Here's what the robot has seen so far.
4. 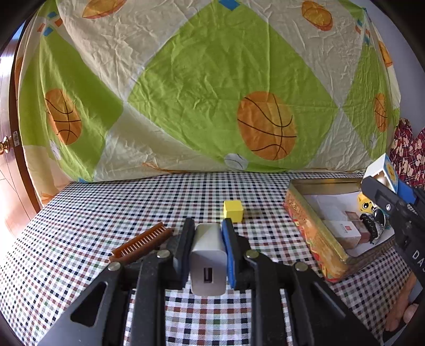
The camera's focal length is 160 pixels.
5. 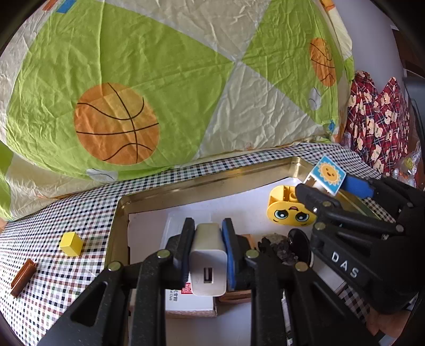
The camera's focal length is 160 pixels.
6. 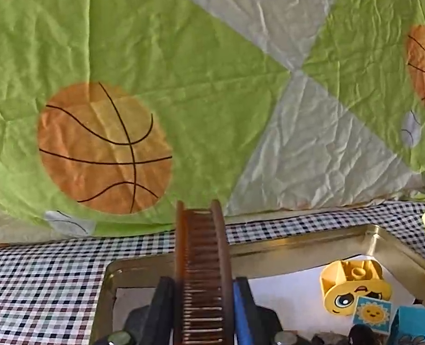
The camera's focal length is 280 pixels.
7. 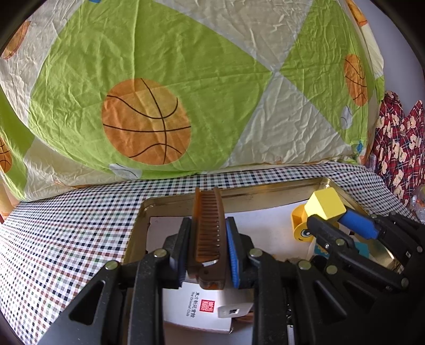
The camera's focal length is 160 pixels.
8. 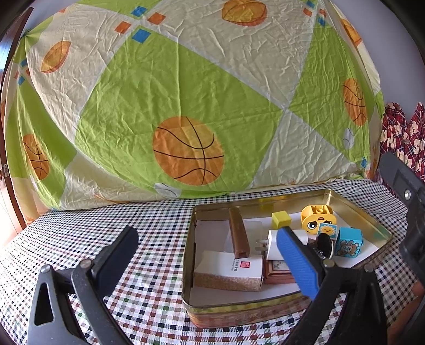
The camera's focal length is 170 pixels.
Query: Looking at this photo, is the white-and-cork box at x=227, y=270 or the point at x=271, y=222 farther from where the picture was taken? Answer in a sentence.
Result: Depth comparison of the white-and-cork box at x=227, y=270 and the point at x=271, y=222: the farther is the point at x=271, y=222.
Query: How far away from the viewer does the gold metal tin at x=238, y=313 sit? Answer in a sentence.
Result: From the lens, the gold metal tin at x=238, y=313 is about 3.9 inches away.
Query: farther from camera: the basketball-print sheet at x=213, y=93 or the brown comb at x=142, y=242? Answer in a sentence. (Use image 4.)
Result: Between the basketball-print sheet at x=213, y=93 and the brown comb at x=142, y=242, the one lying at greater depth is the basketball-print sheet.
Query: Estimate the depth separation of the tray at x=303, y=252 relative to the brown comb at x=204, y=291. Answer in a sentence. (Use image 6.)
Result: The tray at x=303, y=252 is farther from the camera than the brown comb at x=204, y=291 by 6.3 inches.
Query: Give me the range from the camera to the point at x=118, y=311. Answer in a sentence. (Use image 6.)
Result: Measured from the camera, the point at x=118, y=311 is 8.4 inches away.
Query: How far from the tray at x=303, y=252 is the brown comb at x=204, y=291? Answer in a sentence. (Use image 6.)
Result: From the brown comb at x=204, y=291 to the tray at x=303, y=252 it is 7.4 inches.
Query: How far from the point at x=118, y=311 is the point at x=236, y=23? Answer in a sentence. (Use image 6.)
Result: Measured point to point, the point at x=236, y=23 and the point at x=118, y=311 are 13.0 inches apart.
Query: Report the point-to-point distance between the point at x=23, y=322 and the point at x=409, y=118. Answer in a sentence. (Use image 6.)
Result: The estimated distance from the point at x=409, y=118 to the point at x=23, y=322 is 24.2 inches.
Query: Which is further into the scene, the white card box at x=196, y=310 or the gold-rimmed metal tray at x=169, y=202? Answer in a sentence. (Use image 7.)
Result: Seen from the camera, of the white card box at x=196, y=310 and the gold-rimmed metal tray at x=169, y=202 the further one is the gold-rimmed metal tray.
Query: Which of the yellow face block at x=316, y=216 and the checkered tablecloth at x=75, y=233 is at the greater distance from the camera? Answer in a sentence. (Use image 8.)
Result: Depth comparison of the yellow face block at x=316, y=216 and the checkered tablecloth at x=75, y=233: the farther is the checkered tablecloth.
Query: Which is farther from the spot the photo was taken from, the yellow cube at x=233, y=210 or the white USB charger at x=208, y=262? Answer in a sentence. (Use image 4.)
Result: Of the yellow cube at x=233, y=210 and the white USB charger at x=208, y=262, the camera is farther from the yellow cube.
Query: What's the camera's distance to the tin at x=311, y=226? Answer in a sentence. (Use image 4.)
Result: The tin at x=311, y=226 lies at roughly 7.6 inches from the camera.
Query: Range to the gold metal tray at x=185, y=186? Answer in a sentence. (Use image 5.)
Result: The distance from the camera to the gold metal tray at x=185, y=186 is 8.6 inches.
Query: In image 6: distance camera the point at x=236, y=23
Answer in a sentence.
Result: The z-distance from the camera to the point at x=236, y=23 is 11.9 inches.
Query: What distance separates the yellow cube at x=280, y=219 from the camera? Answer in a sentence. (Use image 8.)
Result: The yellow cube at x=280, y=219 sits 9.7 inches from the camera.
